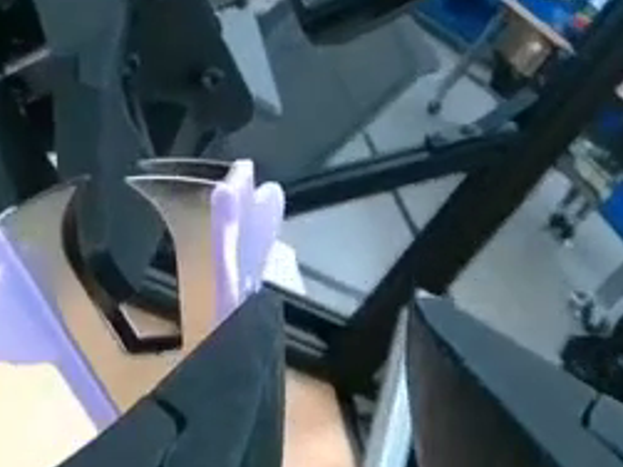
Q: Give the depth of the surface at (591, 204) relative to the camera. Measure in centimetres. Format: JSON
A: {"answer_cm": 437.1}
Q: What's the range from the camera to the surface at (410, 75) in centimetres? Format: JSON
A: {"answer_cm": 118.1}
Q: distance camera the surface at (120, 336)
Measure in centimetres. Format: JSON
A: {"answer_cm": 12.7}
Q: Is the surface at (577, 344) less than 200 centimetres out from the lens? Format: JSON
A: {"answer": true}
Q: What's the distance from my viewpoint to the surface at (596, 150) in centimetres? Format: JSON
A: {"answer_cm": 438.3}
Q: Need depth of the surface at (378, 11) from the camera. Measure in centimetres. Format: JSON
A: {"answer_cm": 20.2}
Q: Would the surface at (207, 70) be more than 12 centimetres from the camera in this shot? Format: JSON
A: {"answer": true}
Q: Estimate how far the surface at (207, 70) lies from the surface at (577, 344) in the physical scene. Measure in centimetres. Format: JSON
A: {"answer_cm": 62.8}
